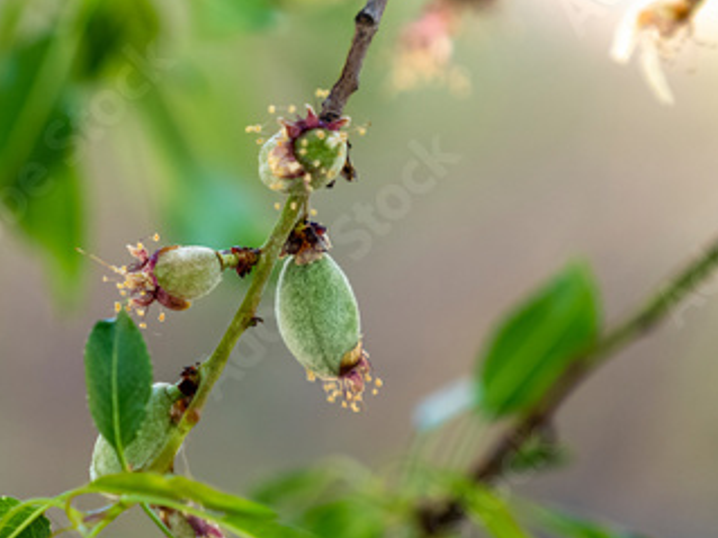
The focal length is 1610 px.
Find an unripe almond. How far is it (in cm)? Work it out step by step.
Location: (322, 327)
Opposite edges: (293, 257), (354, 408)
Size in pixels = √((354 - 293)² + (408 - 257)²) = 163 px
Actual size ≈ 1.7 cm
Distance from the camera = focal length × actual size / size in pixels = 1610 × 1.7 / 163 = 16.8 cm
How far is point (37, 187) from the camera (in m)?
0.285
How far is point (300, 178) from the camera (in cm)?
16.0
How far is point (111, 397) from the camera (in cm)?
16.6
